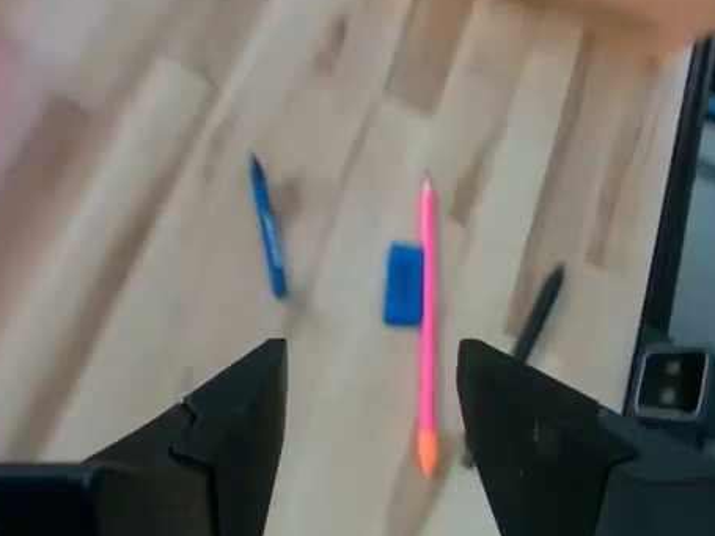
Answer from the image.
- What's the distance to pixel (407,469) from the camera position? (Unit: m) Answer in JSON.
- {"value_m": 0.295}
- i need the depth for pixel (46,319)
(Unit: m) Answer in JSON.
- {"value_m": 0.265}
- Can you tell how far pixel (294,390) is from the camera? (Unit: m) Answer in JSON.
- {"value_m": 0.289}
